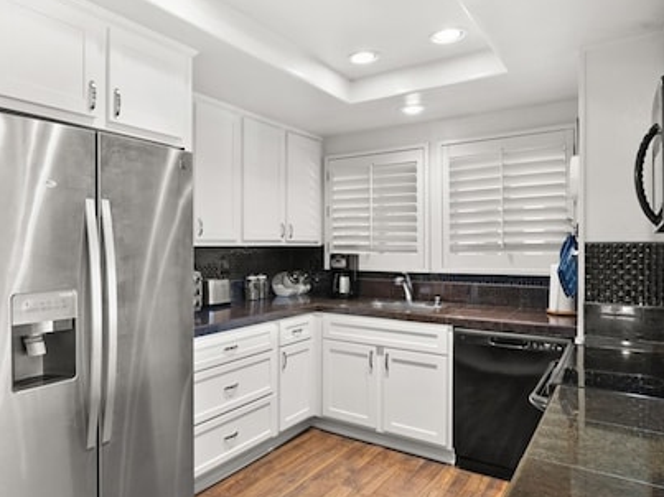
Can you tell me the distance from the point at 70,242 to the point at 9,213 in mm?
224

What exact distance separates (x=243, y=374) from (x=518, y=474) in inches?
81.4

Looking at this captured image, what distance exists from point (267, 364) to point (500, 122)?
2253 millimetres

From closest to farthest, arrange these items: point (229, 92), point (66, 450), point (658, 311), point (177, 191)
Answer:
point (66, 450) < point (177, 191) < point (658, 311) < point (229, 92)

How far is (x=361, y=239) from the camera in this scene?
13.3ft

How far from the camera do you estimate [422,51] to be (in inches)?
111

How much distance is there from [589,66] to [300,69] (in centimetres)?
135

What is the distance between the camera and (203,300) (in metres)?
3.24

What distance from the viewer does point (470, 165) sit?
144 inches

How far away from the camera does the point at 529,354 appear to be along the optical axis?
9.30 feet

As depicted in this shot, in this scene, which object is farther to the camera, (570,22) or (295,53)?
(295,53)

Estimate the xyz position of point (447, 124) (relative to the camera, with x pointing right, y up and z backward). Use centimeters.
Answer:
(80, 90, -374)

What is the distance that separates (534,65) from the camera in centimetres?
271

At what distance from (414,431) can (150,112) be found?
7.91 ft

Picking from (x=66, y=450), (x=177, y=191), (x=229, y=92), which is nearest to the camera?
(x=66, y=450)

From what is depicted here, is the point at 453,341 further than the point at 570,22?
Yes

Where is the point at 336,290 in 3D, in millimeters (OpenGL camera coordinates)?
(18, -354, -4216)

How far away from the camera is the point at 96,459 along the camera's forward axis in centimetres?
170

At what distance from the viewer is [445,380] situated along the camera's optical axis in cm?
306

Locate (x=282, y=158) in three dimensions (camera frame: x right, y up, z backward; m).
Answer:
(-0.39, 0.67, -3.71)

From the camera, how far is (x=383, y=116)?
11.8ft

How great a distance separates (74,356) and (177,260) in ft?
1.89

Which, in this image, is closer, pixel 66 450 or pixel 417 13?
pixel 66 450
